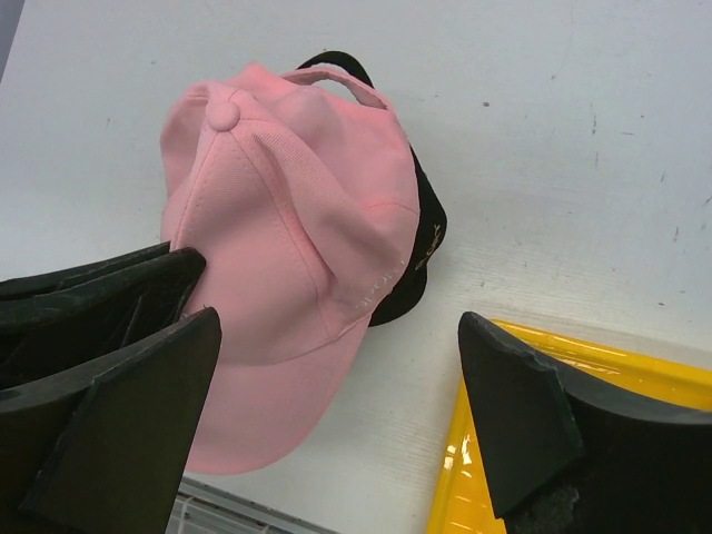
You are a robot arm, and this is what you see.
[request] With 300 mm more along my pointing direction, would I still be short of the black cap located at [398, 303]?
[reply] nope
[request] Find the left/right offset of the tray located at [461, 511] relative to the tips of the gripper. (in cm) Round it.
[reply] 11 cm right
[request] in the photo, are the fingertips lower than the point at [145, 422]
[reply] nope
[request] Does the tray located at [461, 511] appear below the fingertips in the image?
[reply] yep
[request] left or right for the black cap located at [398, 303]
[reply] right
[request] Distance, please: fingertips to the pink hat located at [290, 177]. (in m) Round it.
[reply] ~0.09 m
